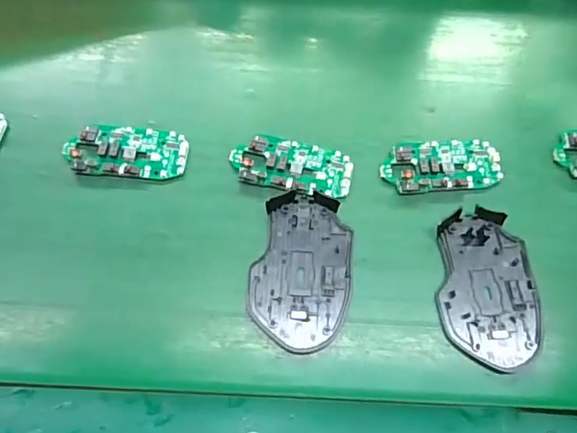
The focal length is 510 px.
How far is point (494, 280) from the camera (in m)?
0.371
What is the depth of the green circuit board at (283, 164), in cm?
41.3
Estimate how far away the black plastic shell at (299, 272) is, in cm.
37.6
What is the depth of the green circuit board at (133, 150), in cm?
41.5
